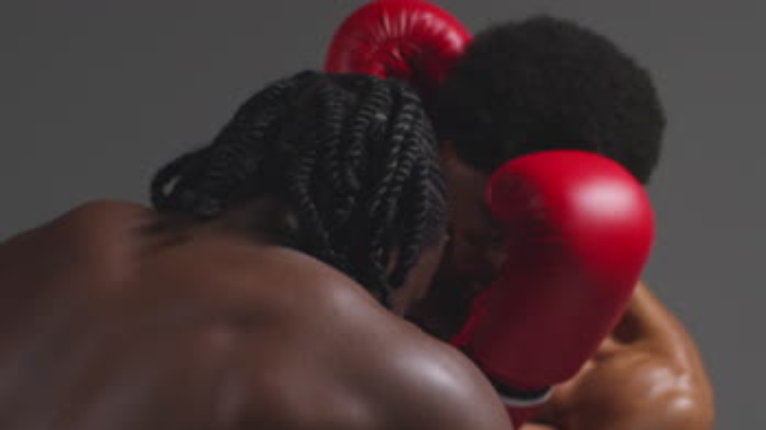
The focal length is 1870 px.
Operator: For this image, determine the depth of the red boxing glove near (556, 270). Reply in plain English.
Robot: The red boxing glove near (556, 270) sits 162 centimeters from the camera.
